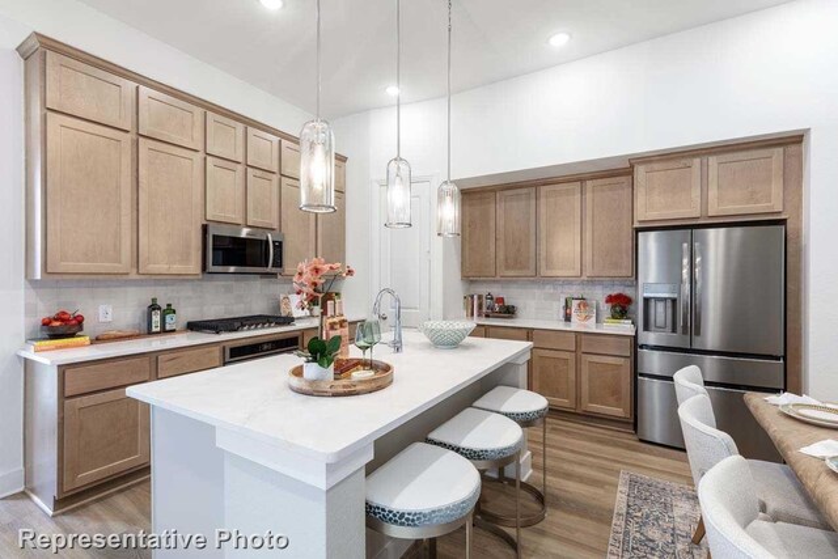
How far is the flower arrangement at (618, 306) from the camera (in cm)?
392.1
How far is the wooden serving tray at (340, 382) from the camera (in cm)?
152.1
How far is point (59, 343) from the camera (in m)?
2.52
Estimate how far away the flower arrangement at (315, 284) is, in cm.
163.3
